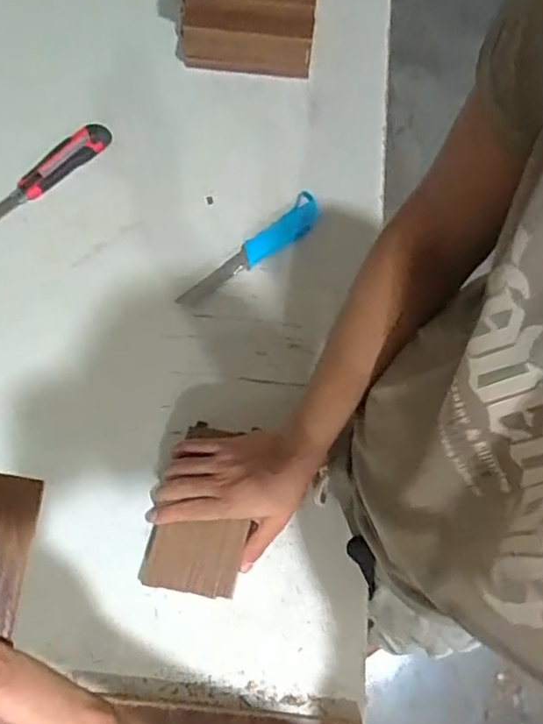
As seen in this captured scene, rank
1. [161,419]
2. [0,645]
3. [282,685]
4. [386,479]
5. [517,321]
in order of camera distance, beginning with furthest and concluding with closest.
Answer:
[161,419]
[282,685]
[386,479]
[517,321]
[0,645]

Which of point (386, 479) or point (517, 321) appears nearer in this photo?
point (517, 321)

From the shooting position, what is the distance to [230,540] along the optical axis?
1.941 feet

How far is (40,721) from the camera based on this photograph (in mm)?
188

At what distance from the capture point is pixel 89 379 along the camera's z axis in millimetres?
703

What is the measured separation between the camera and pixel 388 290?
1.510ft

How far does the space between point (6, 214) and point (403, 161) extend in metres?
1.354

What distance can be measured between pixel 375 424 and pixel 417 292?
0.112 m

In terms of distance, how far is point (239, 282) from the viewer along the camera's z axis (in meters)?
0.749

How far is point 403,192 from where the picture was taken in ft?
5.975

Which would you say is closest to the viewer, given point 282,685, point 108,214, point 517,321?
point 517,321

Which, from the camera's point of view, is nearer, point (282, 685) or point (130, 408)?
point (282, 685)

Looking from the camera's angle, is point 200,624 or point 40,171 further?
point 40,171

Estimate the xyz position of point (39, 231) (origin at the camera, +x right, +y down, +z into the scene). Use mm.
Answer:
(-293, -157, 763)

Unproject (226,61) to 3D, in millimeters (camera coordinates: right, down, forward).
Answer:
(-62, -396, 846)

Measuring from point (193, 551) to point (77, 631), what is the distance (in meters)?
0.145

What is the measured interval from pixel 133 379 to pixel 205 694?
0.355m

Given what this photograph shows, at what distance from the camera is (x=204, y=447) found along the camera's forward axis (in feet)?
2.017

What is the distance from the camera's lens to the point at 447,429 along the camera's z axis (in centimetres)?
34.5

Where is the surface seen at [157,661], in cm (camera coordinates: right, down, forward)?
(-11.8, 31.3, 58.5)

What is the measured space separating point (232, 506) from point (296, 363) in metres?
0.204

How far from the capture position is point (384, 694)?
1.323m

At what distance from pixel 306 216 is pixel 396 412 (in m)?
0.382
